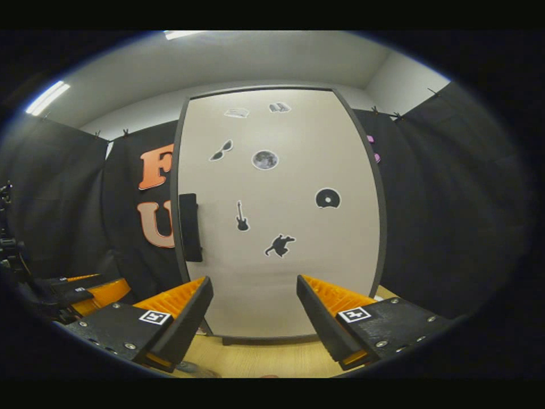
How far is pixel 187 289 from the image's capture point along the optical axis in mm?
106

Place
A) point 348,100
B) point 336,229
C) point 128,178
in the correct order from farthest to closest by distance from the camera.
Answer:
point 348,100 → point 128,178 → point 336,229

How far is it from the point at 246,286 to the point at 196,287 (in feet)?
0.453

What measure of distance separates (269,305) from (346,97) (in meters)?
2.349

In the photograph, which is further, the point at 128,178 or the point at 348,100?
the point at 348,100

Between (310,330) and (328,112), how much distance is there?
425mm

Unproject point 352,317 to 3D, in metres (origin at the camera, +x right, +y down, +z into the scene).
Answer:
(0.041, 0.060, 0.065)

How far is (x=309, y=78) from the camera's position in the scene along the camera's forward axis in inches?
60.22

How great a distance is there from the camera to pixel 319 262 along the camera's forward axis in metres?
0.236

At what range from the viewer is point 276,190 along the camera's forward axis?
245 millimetres

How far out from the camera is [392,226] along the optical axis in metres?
0.842

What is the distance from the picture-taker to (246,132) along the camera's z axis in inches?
10.17

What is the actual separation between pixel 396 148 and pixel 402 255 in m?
0.729

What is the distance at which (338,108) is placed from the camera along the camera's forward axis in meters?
0.268

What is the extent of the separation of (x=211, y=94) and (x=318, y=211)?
31.0 cm

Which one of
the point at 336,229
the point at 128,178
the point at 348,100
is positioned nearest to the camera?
the point at 336,229

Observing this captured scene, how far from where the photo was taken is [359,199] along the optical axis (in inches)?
9.62

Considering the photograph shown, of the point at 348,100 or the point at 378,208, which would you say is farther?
the point at 348,100

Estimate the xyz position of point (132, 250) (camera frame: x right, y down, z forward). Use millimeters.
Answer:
(-759, 288, 740)

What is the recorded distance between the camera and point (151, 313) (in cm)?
5.8

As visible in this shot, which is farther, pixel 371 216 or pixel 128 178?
pixel 128 178

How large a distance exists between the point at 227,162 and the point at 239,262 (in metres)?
0.163

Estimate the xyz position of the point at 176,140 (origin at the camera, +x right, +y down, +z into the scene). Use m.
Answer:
(-0.158, -0.127, 0.257)
